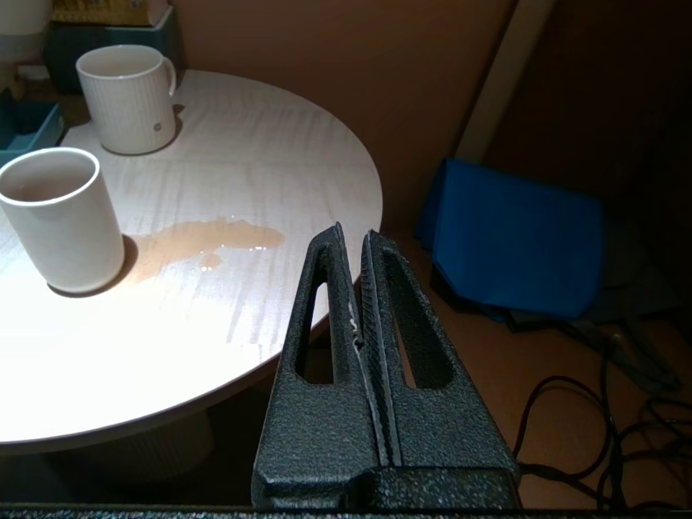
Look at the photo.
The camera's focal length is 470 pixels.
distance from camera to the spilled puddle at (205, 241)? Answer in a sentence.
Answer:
It's about 43.1 centimetres away.
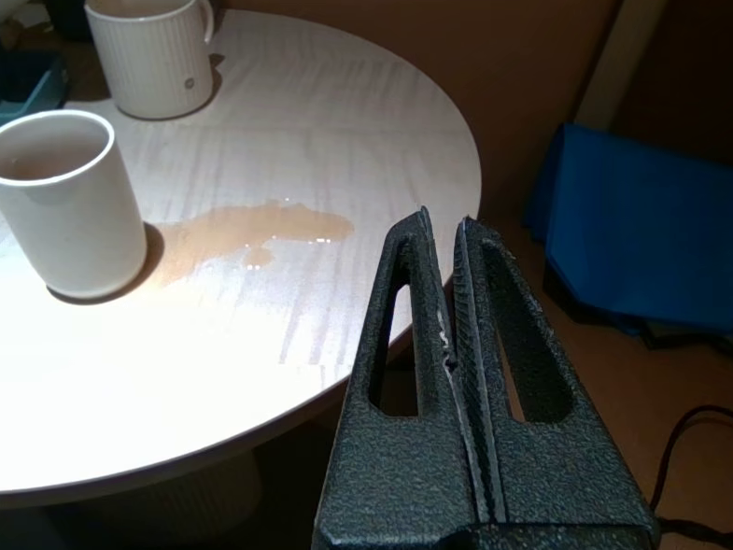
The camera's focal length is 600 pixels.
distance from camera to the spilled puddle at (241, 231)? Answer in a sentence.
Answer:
It's about 44.3 centimetres away.
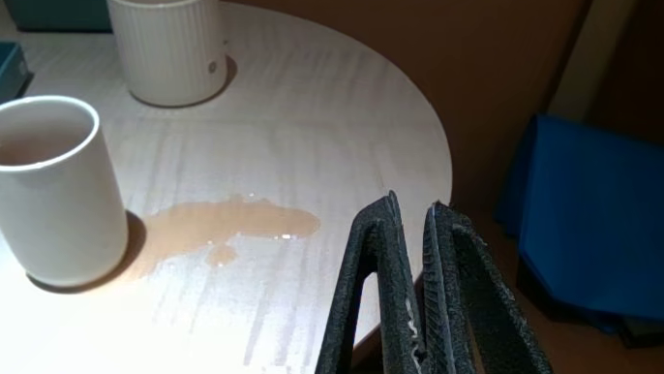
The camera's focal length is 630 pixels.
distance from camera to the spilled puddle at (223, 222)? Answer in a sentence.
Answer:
It's about 44.9 centimetres away.
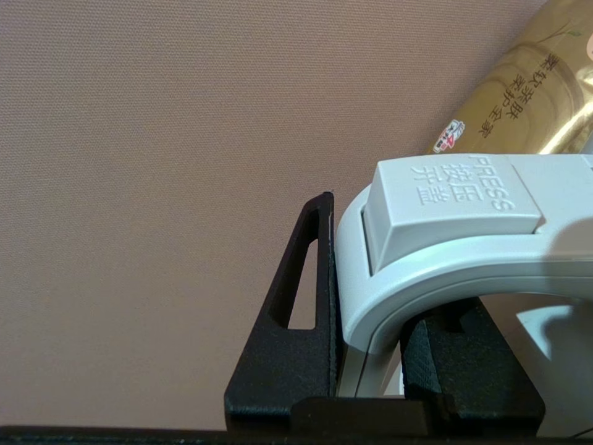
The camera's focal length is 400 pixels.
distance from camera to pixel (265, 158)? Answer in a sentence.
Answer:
It's about 29.6 centimetres away.
